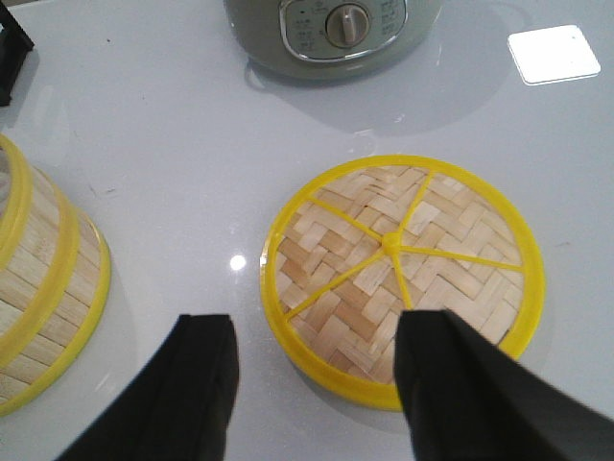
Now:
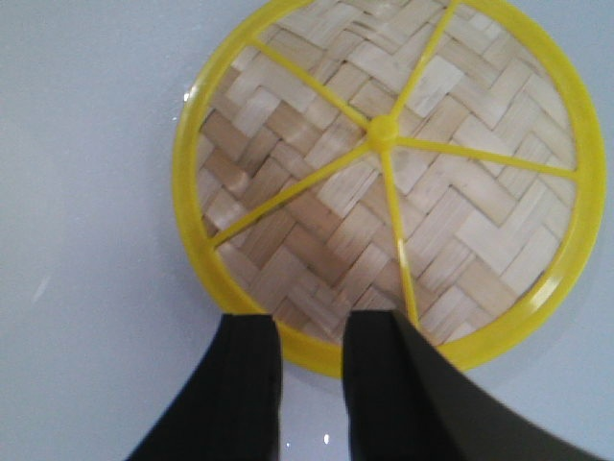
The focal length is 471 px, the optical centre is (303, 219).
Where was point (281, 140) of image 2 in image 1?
[329, 252]
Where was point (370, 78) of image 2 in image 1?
[382, 214]
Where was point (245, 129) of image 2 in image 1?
[306, 247]
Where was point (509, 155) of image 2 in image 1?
[475, 256]
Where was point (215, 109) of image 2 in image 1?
[286, 236]
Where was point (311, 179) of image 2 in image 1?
[349, 272]
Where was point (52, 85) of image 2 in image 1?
[180, 230]
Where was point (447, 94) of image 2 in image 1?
[430, 222]
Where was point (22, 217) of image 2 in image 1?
[156, 311]
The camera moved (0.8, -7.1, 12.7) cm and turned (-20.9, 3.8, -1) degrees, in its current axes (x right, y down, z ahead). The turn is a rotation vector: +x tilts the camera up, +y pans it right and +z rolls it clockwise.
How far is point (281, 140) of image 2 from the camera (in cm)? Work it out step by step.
Same point in image 1: (329, 252)
Lens distortion: small
Without the rotation = (329, 252) rotated by (20.9, -3.8, 1) degrees = (299, 76)
Shift in y = 76 - 140 = -64 px
Pixels from centre = 76 - 219 = -143 px
Depth = (focal length * move down - pixels from centre * move ahead) / shift = (471 * (-7.1) - (-143) * 12.7) / (-64) = (-3344.1 - (-1816.1)) / (-64) = -1528 / (-64) = 23.9 cm
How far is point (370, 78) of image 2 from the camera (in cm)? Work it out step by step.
Same point in image 1: (382, 214)
Lens distortion: small
Without the rotation = (382, 214) rotated by (20.9, -3.8, 1) degrees = (356, 36)
Shift in y = 36 - 78 = -42 px
Pixels from centre = 36 - 219 = -183 px
Depth = (focal length * move down - pixels from centre * move ahead) / shift = (471 * (-7.1) - (-183) * 12.7) / (-42) = (-3344.1 - (-2324.1)) / (-42) = -1020 / (-42) = 24.3 cm
